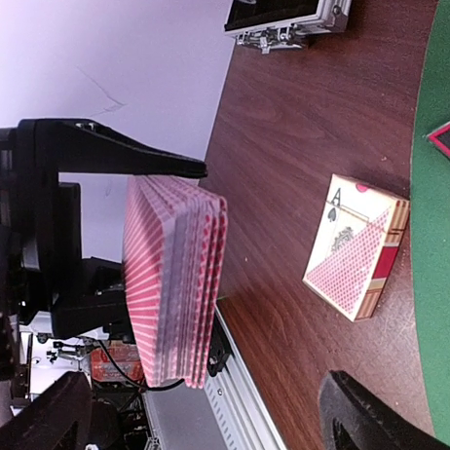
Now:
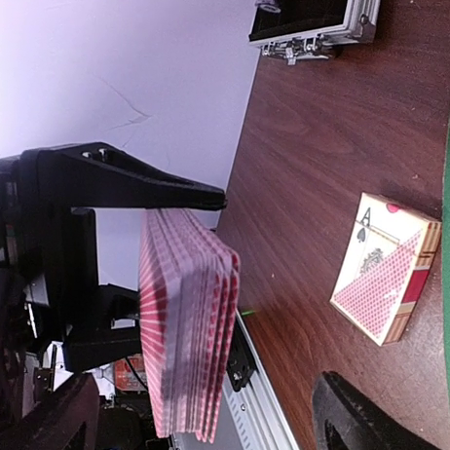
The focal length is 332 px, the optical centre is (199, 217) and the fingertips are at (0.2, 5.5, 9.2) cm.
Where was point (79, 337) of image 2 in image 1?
[66, 302]
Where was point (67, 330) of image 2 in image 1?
[53, 299]
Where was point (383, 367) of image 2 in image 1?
[356, 344]
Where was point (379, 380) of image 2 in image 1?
[353, 357]
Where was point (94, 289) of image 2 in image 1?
[79, 261]
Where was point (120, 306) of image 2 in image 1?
[103, 276]
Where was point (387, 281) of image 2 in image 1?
[357, 258]
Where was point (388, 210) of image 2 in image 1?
[357, 190]
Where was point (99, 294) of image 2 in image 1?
[83, 266]
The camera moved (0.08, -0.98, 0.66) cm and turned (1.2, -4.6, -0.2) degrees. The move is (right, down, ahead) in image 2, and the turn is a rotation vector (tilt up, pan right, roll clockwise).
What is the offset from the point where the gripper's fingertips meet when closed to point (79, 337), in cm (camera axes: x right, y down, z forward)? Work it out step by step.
Match in image 1: (66, 302)
Lens distortion: too large to triangulate
Depth by eye ≈ 14.7 cm
Right of the camera ≈ -5.9 cm
Down from the camera ≈ 5.8 cm
From the fingertips = (right, down, depth) - fingertips = (-5.9, 5.8, 14.7) - (0.2, 5.5, 9.2) = (-6.1, 0.3, 5.5) cm
If I closed now, would that point be between the fingertips? no
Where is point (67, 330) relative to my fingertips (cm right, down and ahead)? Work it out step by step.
Match in image 1: (53, 299)
Lens distortion: too large to triangulate
Depth by eye ≈ 14.8 cm
Right of the camera ≈ -6.5 cm
Down from the camera ≈ 5.6 cm
From the fingertips = (right, down, depth) - fingertips = (-6.5, 5.6, 14.8) - (0.2, 5.5, 9.2) = (-6.7, 0.1, 5.6) cm
If I closed now, would that point be between the fingertips? no
